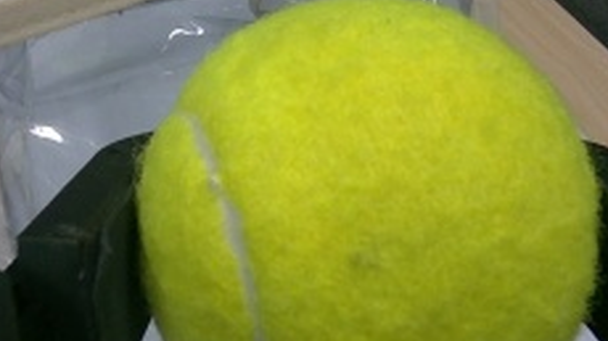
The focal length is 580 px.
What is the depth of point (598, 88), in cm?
42.9
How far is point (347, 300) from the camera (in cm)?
6.0
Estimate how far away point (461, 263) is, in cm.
6.1
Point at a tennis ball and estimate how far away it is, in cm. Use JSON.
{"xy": [366, 191], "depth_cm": 6.1}
